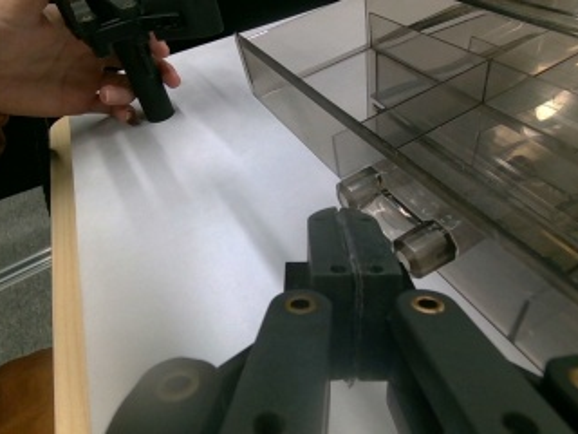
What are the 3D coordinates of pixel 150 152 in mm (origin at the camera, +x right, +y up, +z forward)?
(-104, 48, 299)

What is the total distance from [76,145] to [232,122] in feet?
0.431

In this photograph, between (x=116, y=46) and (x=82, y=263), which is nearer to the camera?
(x=82, y=263)

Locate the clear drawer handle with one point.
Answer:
[396, 225]

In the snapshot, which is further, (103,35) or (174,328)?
(103,35)

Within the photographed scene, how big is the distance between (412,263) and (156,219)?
190 mm

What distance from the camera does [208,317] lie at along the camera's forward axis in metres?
0.188

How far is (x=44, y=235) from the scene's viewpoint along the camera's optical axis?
1.361 m

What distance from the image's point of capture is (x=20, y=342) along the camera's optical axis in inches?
42.09

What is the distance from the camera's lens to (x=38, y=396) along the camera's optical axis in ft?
1.099

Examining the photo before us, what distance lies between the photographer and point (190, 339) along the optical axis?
0.181 meters

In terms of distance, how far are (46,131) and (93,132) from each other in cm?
6.5

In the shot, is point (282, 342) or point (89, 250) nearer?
point (282, 342)

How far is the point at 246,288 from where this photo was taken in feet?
0.640

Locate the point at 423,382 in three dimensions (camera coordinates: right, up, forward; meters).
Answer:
(0.020, -0.024, 0.056)

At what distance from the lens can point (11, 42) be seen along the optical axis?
266 mm

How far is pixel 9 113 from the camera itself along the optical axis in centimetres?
29.9
